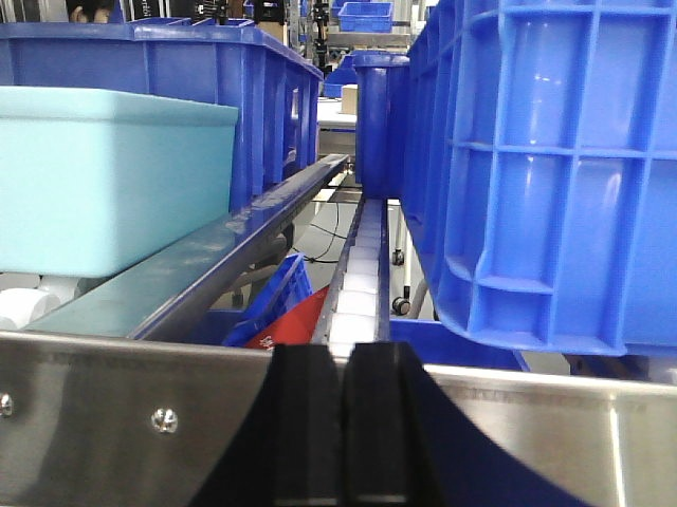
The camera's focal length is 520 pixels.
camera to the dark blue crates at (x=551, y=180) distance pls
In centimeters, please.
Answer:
21.4
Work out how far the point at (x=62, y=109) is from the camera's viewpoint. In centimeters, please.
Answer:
26.4
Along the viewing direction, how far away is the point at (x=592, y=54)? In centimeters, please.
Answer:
19.3
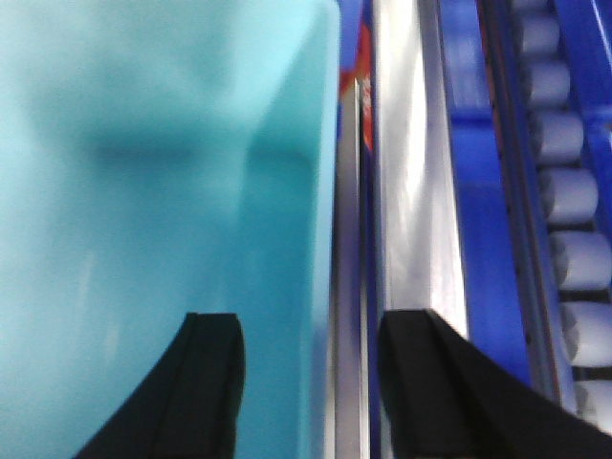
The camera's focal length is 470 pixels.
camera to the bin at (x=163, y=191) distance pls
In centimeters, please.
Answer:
23.8
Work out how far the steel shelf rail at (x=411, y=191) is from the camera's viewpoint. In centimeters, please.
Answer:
24.4
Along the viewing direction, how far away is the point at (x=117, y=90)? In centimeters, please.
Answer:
22.0
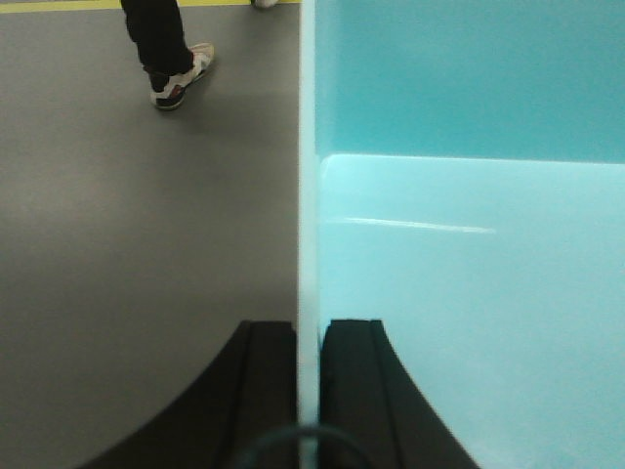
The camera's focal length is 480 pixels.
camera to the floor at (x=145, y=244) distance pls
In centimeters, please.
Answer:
102.9
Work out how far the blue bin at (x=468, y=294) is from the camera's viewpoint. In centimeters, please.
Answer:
21.0
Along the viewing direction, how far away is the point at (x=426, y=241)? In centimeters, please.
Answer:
21.8
